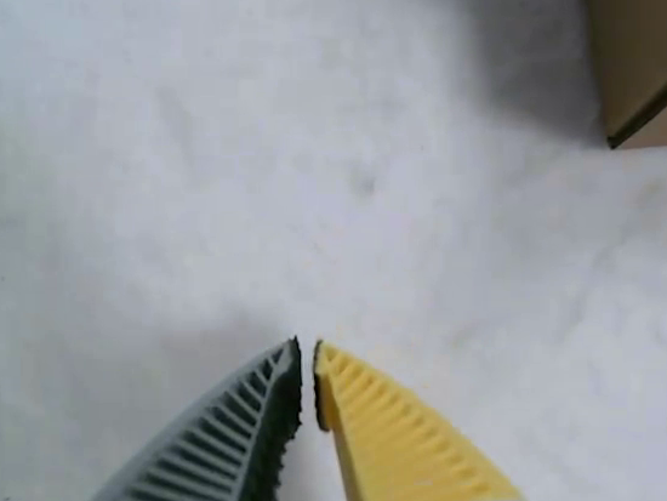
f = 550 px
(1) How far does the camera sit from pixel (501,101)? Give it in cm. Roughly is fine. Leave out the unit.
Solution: 16
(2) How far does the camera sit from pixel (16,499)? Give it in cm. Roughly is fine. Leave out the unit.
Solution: 16
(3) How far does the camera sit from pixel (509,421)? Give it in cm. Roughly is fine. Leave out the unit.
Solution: 15
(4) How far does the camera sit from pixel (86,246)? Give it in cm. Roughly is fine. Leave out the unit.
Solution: 16
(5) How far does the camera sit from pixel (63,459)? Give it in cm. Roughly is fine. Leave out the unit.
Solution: 16
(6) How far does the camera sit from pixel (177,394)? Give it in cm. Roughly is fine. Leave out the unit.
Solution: 16
